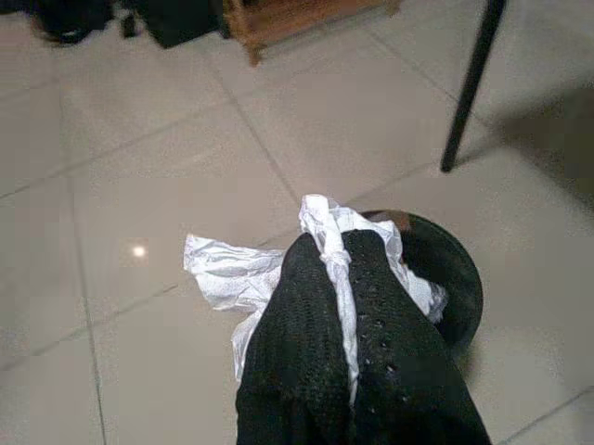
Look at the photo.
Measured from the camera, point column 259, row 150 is 1033 millimeters away.
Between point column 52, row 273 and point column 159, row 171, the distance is 364 millimeters.
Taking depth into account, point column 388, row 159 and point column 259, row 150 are 346 millimeters apart.
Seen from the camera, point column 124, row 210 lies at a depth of 978 millimeters.
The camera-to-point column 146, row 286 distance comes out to 864 millimeters.
